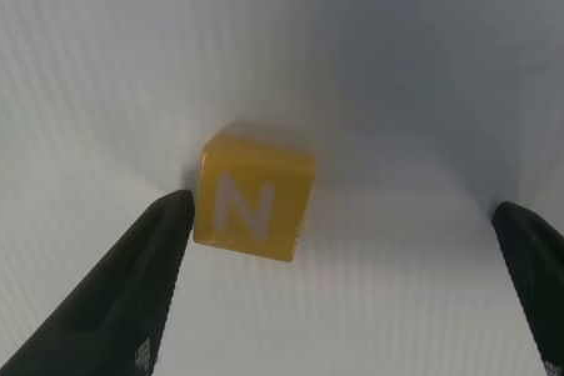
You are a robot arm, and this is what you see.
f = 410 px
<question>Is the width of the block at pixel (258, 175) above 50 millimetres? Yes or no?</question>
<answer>no</answer>
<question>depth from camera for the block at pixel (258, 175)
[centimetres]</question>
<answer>around 10.4 centimetres</answer>
